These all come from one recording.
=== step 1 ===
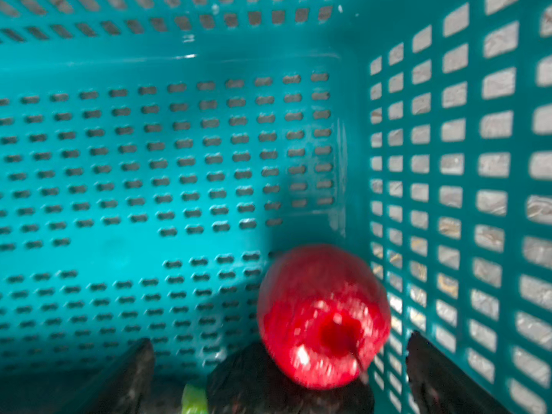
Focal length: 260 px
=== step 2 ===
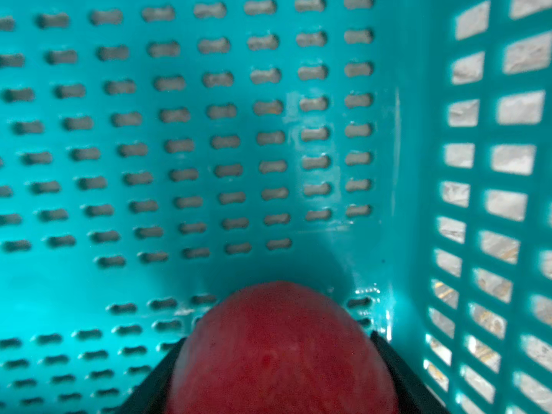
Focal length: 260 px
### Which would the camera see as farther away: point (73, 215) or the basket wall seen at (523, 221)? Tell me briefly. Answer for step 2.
I think point (73, 215).

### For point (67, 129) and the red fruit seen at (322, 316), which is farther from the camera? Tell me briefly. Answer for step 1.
That's point (67, 129).

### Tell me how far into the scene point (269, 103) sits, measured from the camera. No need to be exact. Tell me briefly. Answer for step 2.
That's 9 centimeters.

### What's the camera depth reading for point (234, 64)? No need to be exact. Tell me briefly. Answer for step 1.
About 13 centimeters from the camera.

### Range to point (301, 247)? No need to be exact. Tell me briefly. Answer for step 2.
I'd estimate 10 centimeters.

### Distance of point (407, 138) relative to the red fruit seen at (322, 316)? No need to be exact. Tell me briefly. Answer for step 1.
Close to 8 centimeters.

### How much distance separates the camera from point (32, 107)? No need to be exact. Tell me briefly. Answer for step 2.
Roughly 8 centimeters.

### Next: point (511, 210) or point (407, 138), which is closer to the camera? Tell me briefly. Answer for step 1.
Point (511, 210), I think.

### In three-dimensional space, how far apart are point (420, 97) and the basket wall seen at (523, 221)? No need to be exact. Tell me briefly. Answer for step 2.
Approximately 4 centimeters.

